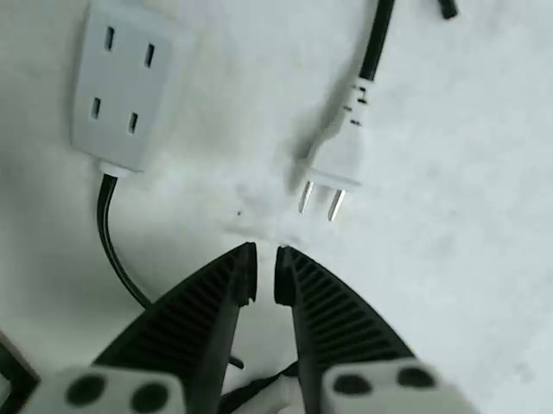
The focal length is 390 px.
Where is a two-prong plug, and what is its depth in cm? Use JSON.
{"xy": [336, 165], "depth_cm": 14.8}
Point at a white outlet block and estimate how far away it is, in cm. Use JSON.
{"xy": [122, 82], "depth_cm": 13.0}
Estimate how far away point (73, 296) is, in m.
0.189
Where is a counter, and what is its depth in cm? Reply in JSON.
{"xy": [484, 260], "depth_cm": 17.3}
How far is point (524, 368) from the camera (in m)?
0.203
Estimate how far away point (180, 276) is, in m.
0.182
